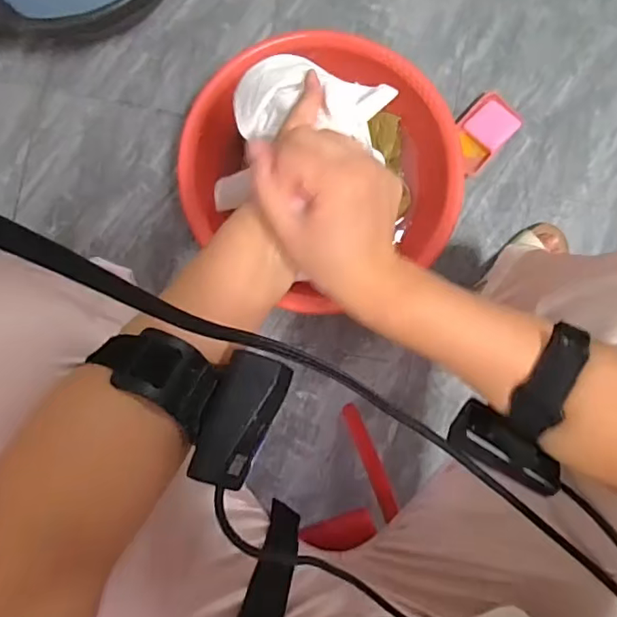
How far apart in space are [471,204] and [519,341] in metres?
0.57

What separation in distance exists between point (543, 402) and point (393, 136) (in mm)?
548

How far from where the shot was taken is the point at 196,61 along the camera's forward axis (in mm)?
818

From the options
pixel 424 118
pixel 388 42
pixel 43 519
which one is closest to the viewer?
pixel 43 519

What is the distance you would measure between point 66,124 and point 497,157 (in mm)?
674

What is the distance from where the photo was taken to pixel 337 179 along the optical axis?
294 mm

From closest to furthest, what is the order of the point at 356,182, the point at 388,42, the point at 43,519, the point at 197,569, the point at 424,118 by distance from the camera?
the point at 43,519, the point at 356,182, the point at 197,569, the point at 424,118, the point at 388,42

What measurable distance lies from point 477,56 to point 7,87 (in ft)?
2.45

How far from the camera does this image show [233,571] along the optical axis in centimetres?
42.4

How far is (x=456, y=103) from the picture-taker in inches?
32.19

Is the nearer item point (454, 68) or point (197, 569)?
point (197, 569)

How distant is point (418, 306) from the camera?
32.6 cm

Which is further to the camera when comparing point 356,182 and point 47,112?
point 47,112

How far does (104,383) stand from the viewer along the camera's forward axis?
0.30m

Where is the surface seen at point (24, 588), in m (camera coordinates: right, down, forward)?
(-0.117, 0.113, 0.247)

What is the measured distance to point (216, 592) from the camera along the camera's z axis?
41.4 cm

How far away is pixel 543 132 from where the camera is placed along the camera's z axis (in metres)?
0.83

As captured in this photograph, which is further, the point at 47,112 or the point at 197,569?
the point at 47,112

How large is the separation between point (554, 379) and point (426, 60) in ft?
2.19

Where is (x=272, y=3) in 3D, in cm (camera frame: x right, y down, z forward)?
(-5.8, -48.9, 80.5)

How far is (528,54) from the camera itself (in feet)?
2.71

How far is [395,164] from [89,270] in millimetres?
714

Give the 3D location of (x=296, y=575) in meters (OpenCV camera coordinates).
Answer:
(-0.008, 0.215, 0.475)
